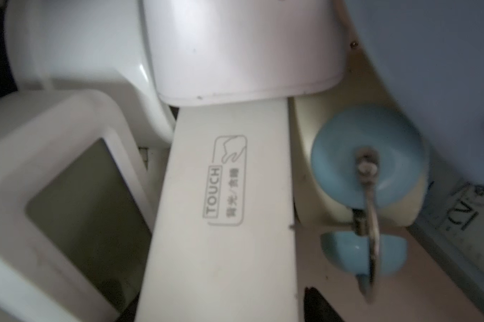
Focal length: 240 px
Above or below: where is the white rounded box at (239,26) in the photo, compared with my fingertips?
above

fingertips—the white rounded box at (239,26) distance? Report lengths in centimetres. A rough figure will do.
9 cm

